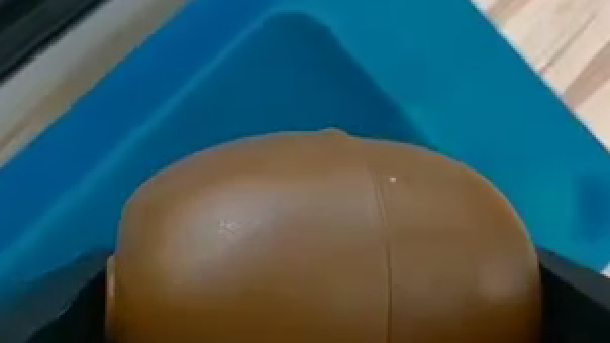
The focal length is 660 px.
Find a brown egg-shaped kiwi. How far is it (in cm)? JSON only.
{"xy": [324, 295], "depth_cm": 8.1}
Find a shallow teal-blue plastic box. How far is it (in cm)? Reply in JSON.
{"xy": [431, 63], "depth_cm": 20.4}
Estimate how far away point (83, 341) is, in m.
0.086
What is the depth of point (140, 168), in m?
0.223
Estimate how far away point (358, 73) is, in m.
0.237
